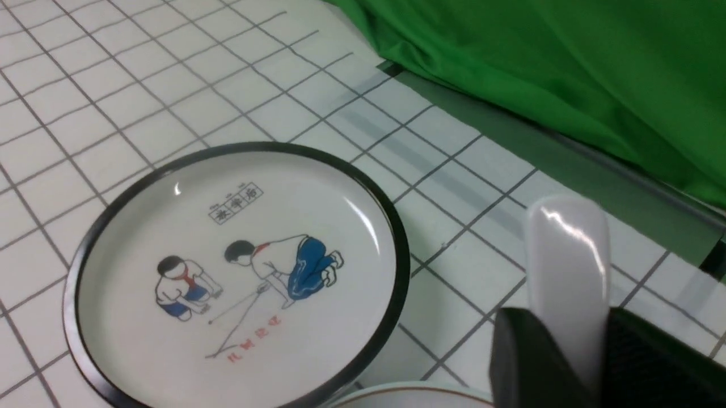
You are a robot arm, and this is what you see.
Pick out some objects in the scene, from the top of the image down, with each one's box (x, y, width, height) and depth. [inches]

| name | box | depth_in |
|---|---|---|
| green cloth | [327, 0, 399, 208] | 13.0 |
| white plate | [64, 143, 346, 265] | 12.1 |

